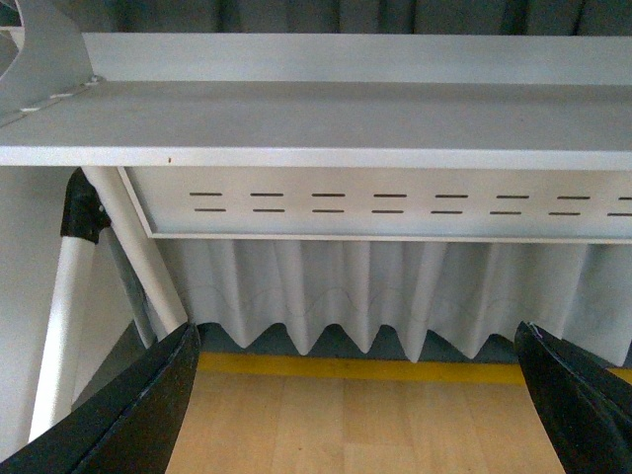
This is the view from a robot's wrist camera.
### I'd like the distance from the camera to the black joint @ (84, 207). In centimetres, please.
55.5 centimetres

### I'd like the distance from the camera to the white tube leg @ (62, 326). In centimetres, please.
48.4 centimetres

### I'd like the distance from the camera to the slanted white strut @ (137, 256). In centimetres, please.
59.1 centimetres

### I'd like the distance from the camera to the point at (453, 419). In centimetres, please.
74.4 centimetres

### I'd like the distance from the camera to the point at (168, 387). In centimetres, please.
8.3 centimetres

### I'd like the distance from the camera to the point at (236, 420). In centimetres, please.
74.3 centimetres

